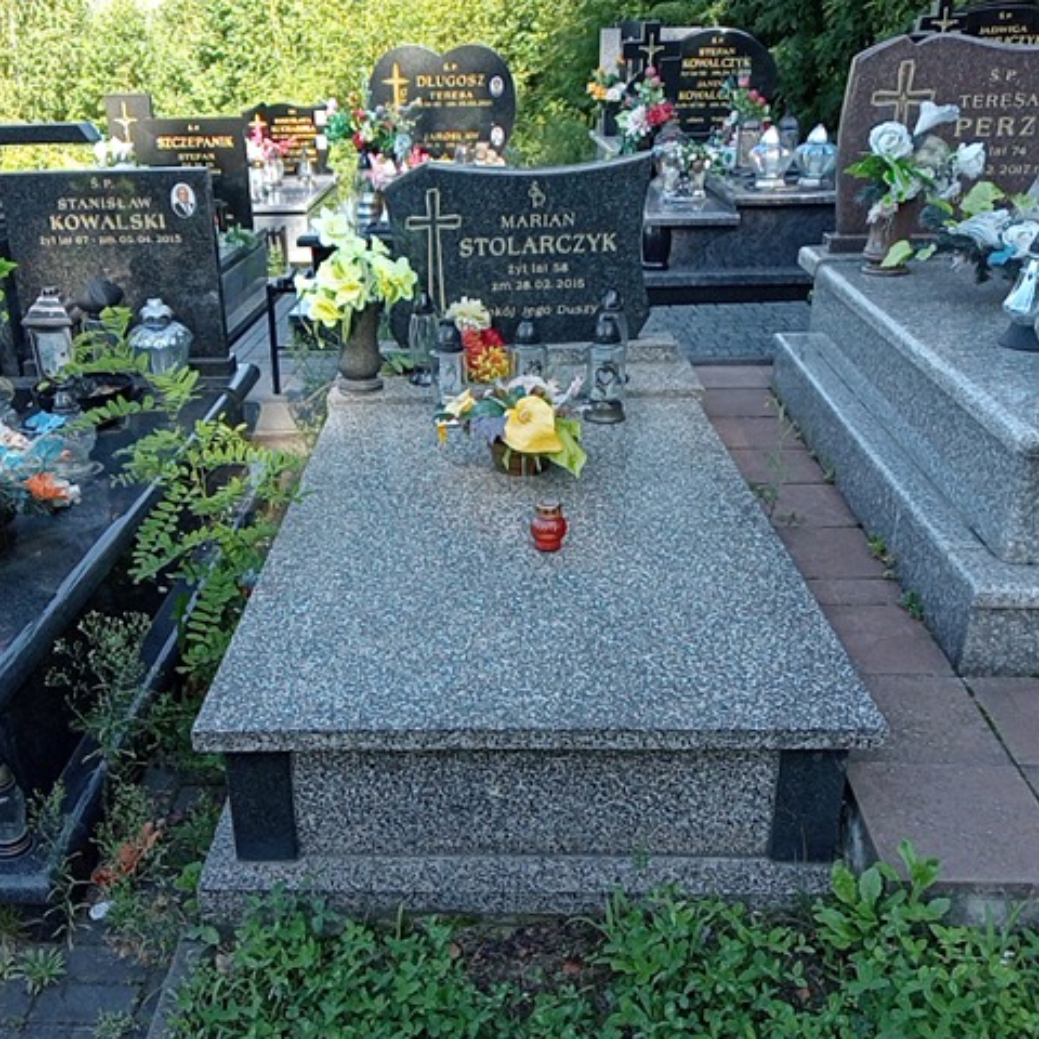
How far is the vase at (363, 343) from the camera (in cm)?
346.8
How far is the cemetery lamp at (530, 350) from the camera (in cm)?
358.2
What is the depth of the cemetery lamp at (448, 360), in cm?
352.0
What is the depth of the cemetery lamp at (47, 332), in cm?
355.0
